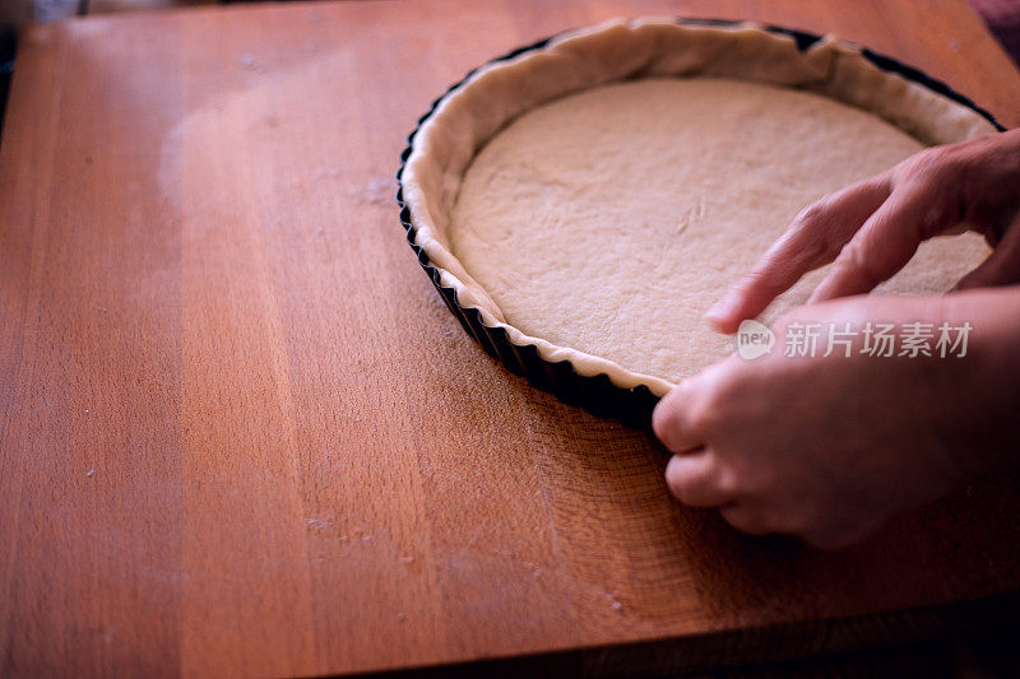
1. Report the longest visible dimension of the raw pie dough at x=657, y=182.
9.9 in
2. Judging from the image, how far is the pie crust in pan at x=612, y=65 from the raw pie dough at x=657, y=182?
3.0 in
